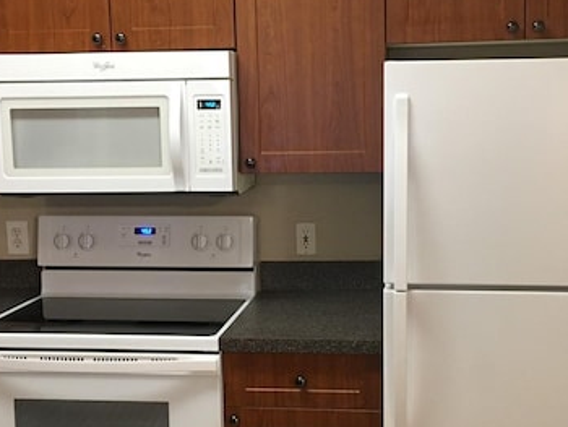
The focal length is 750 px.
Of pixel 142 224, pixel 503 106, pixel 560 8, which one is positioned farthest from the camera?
pixel 142 224

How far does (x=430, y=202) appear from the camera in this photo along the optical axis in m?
1.73

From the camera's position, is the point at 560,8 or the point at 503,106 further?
the point at 560,8

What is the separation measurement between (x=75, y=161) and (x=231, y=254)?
1.89ft

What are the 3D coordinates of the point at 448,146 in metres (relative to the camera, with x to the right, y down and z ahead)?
(0.38, -0.15, 1.71)

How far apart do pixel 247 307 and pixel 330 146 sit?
22.1 inches

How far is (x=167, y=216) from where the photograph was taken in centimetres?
256

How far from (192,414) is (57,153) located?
2.89 feet

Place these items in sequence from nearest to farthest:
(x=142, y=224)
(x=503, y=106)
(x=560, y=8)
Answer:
(x=503, y=106)
(x=560, y=8)
(x=142, y=224)

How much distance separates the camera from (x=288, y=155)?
2275 millimetres

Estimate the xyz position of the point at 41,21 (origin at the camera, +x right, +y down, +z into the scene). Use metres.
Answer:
(-0.72, -0.57, 2.31)

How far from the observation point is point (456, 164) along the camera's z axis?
1716 millimetres

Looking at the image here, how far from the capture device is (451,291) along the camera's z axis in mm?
1752

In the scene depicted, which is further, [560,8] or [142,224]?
[142,224]

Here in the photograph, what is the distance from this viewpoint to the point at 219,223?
8.29 ft

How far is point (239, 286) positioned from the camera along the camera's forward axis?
2.51 metres

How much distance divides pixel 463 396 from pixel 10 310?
56.2 inches

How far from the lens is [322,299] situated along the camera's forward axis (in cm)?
244

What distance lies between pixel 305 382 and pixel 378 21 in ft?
3.43

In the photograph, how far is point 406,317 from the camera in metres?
1.75

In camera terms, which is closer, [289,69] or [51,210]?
[289,69]

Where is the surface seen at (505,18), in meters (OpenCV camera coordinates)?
(0.63, -0.56, 2.15)

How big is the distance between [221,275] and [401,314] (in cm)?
92
